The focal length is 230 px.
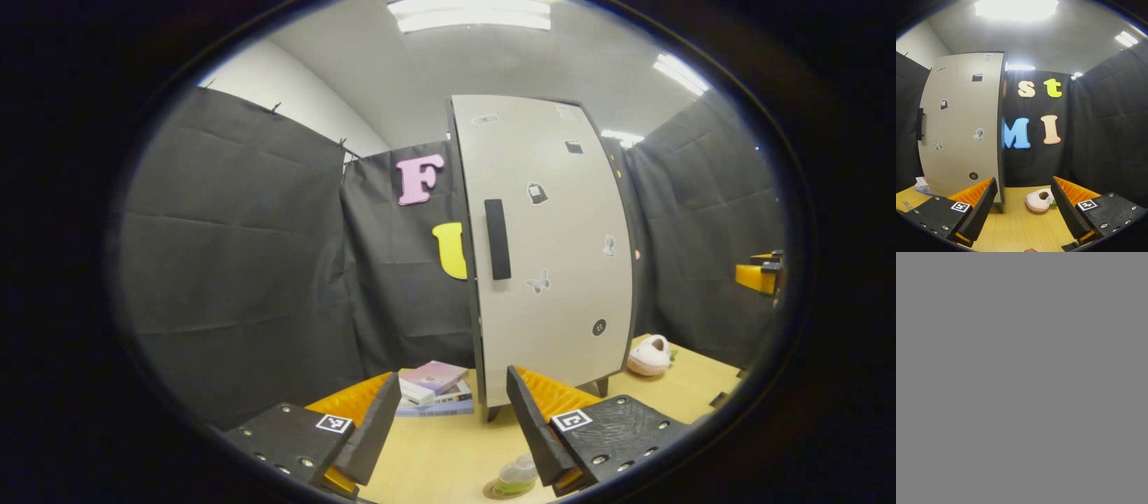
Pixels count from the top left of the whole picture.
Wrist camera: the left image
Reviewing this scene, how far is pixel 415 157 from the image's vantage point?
1.256 m

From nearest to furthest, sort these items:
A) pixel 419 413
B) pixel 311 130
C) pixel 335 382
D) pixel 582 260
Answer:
pixel 582 260 → pixel 419 413 → pixel 335 382 → pixel 311 130

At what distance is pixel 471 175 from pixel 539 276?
0.866ft

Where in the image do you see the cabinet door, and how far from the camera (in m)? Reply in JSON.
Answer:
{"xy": [553, 252], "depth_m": 0.399}

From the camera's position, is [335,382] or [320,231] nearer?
[335,382]

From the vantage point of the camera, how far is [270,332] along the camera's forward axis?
1.964 ft

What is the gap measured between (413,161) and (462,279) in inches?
33.68

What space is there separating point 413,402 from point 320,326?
58.6cm

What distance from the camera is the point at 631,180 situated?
38.05 inches

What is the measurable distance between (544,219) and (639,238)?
101.7 cm

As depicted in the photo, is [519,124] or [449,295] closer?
[519,124]

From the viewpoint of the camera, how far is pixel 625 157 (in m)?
0.995

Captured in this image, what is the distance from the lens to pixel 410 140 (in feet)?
9.852

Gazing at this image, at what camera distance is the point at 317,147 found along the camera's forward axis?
1016 millimetres

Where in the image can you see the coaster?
[489, 491]

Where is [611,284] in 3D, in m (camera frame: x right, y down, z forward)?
(0.349, 0.074, 0.382)

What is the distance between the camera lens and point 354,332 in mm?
996

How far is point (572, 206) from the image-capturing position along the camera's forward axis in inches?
15.96

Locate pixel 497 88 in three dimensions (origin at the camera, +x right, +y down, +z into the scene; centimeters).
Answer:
(55.5, -216.4, 184.3)
